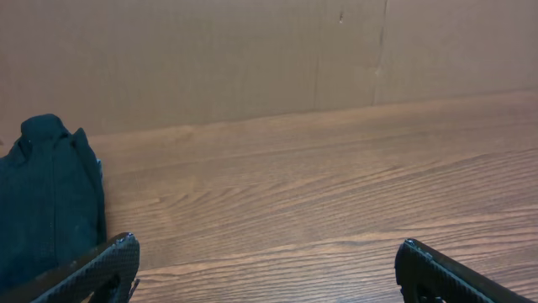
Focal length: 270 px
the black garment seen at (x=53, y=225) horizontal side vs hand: left
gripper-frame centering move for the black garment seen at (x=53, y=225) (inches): left: 7.8, down: 3.8
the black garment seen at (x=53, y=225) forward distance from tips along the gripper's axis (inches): 4.8
